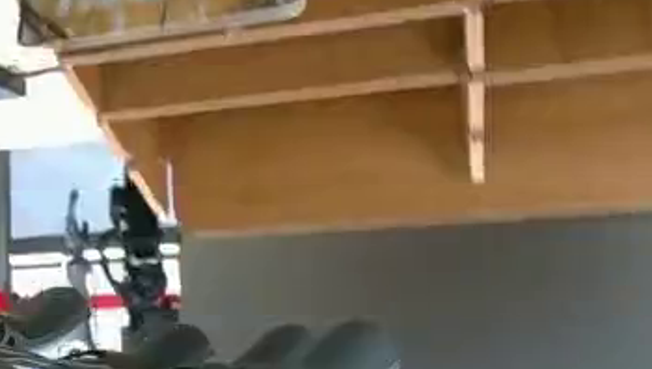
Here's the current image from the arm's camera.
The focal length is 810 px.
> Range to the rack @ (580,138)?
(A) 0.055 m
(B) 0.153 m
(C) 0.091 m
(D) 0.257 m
D
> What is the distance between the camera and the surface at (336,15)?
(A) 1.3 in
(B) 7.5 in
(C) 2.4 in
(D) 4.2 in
B
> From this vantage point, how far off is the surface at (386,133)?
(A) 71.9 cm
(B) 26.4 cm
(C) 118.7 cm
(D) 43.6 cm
B
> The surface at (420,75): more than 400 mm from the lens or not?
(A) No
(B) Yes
A
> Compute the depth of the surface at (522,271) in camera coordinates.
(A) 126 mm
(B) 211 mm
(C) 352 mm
C
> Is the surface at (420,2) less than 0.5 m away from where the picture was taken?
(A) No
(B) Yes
B
